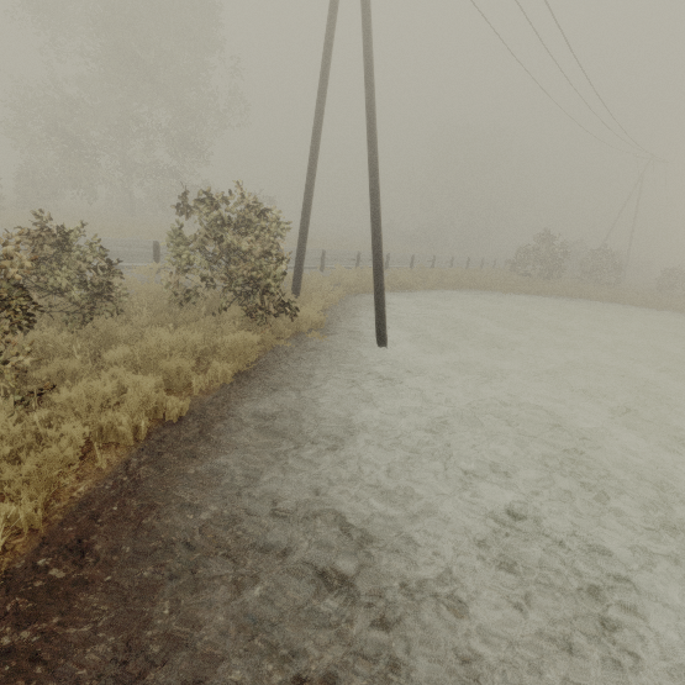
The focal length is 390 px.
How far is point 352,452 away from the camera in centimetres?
533

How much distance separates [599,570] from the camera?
157 inches

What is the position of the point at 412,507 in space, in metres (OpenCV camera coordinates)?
(0.80, 1.87, 4.46)

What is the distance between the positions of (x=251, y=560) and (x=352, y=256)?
23605 mm

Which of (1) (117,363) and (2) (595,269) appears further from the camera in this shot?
(2) (595,269)

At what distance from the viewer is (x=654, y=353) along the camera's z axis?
45.2ft

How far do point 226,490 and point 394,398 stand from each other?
366 centimetres

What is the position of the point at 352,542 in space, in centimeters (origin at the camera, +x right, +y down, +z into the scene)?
(10, 195, 386)

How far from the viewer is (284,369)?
759 centimetres

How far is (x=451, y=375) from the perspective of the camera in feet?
28.6

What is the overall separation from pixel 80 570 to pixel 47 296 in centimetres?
557

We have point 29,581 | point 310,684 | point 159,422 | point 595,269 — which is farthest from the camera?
point 595,269

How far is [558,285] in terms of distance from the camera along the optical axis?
2511 centimetres

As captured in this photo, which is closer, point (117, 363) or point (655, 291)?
point (117, 363)

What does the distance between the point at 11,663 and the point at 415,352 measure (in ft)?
27.9

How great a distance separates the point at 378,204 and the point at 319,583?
810 centimetres

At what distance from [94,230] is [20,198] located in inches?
386

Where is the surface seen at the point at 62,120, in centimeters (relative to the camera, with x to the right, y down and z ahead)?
(-1760, -1399, 2523)

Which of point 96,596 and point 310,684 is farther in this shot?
point 96,596

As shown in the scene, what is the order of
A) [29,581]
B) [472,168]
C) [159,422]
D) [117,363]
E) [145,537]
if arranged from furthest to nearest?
[472,168]
[117,363]
[159,422]
[145,537]
[29,581]

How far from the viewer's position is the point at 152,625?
2880 mm

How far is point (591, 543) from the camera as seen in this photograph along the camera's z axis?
4342 mm
